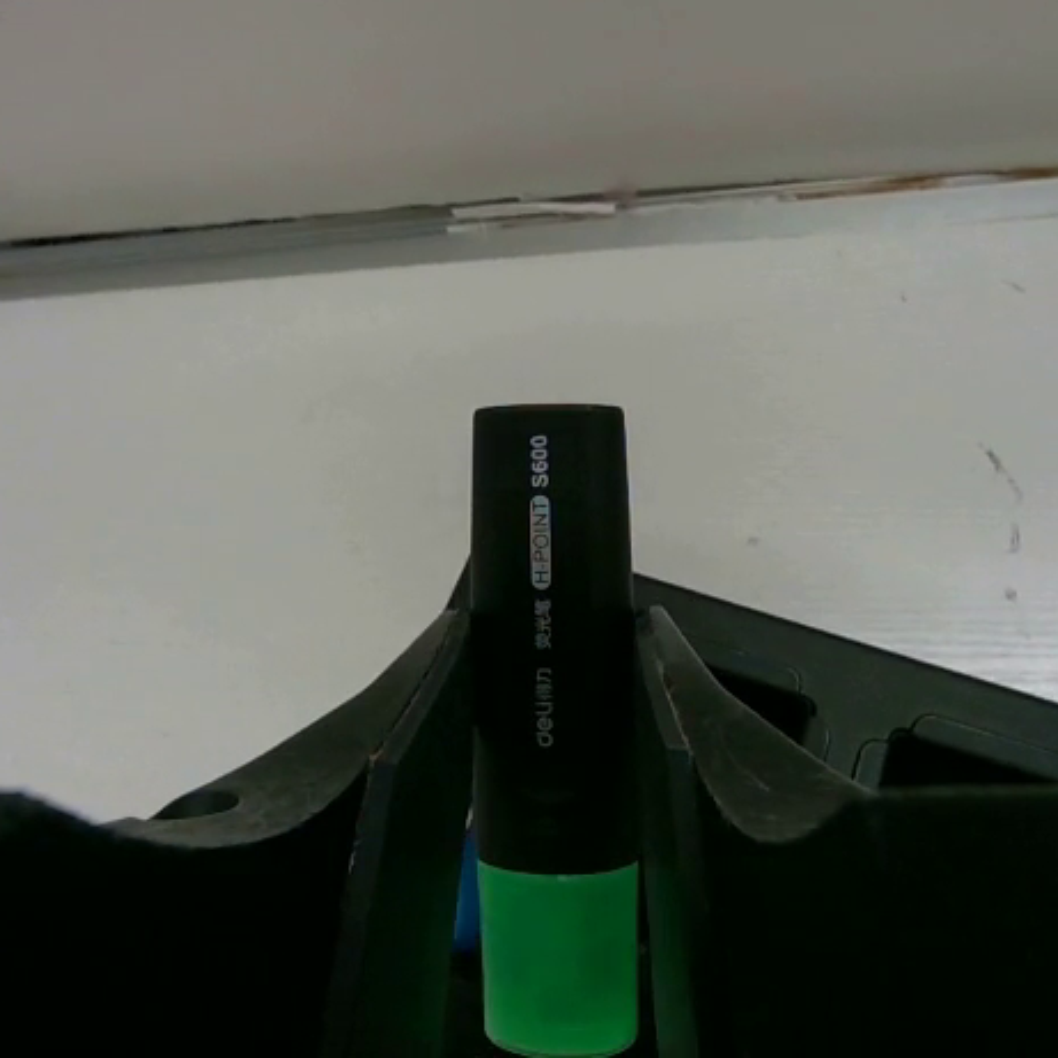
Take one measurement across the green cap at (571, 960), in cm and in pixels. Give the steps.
Actual size ~ 2.3 cm
Edges: (483, 960), (636, 960)
Apparent size = 636 - 483 = 153 px
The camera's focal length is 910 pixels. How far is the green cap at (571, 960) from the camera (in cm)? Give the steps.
Depth = focal length * actual size / apparent size = 910 * 2.3 / 153 = 13.7 cm
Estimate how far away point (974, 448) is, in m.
0.345
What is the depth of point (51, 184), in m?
0.443
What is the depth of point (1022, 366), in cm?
35.6
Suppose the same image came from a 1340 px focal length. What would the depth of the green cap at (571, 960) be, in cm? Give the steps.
Depth = focal length * actual size / apparent size = 1340 * 2.3 / 153 = 20.1 cm
